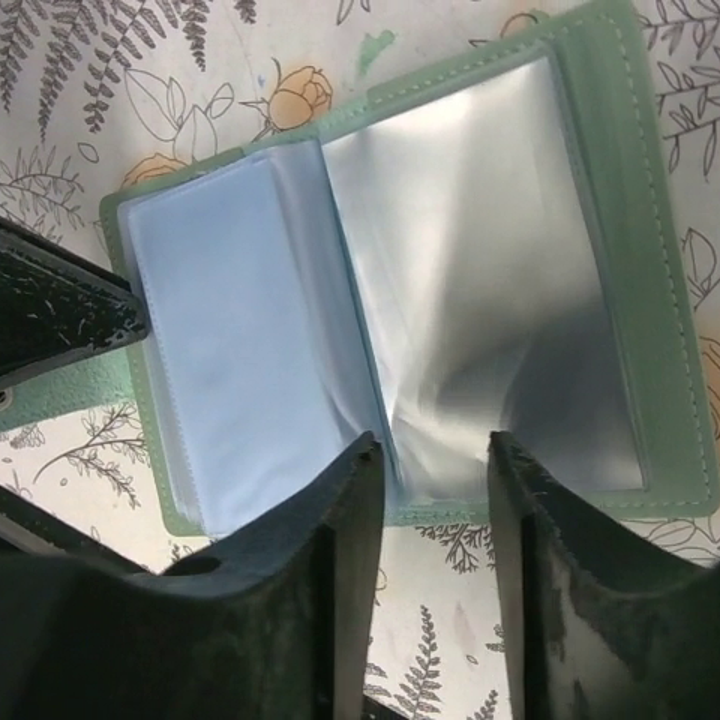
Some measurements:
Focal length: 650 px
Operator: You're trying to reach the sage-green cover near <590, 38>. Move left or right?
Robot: Right
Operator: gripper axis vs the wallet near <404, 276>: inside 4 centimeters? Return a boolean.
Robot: True
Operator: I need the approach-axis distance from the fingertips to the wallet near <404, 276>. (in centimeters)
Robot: 3.2 centimeters
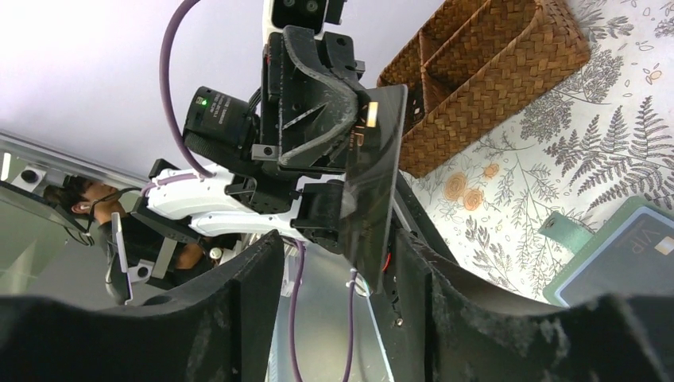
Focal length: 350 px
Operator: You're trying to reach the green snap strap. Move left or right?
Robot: Right
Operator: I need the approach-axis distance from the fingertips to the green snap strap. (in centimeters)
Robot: 7.6 centimeters
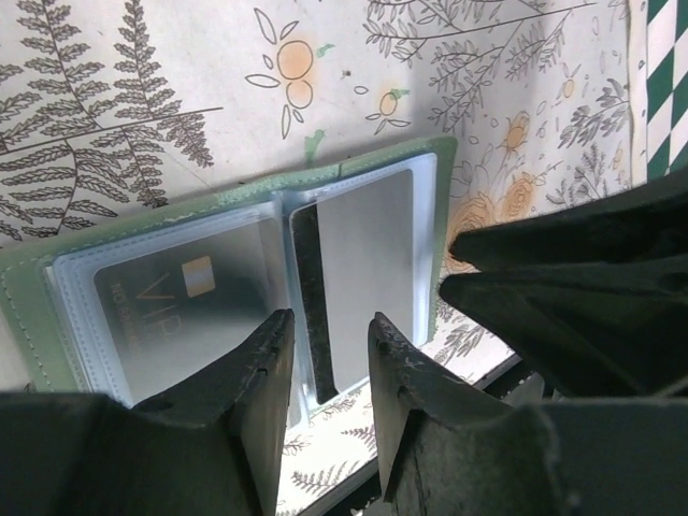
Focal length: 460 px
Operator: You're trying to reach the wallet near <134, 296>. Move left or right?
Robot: Left
